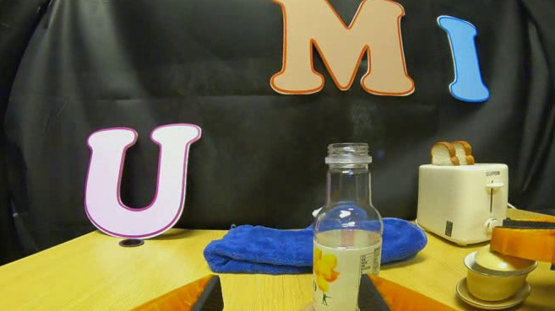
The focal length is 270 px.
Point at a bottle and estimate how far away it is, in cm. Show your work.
Location: (346, 221)
Opposite edges: (313, 237), (381, 238)
Apparent span = sqrt((381 - 313)**2 + (238 - 237)**2) = 68 px
Actual span ~ 5.4 cm
Depth = focal length * actual span / apparent span = 270 * 5.4 / 68 = 21.4 cm
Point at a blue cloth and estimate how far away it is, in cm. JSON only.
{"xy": [263, 250], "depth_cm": 37.9}
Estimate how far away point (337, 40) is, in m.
0.581
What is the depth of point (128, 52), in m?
0.532
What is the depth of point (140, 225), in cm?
48.8
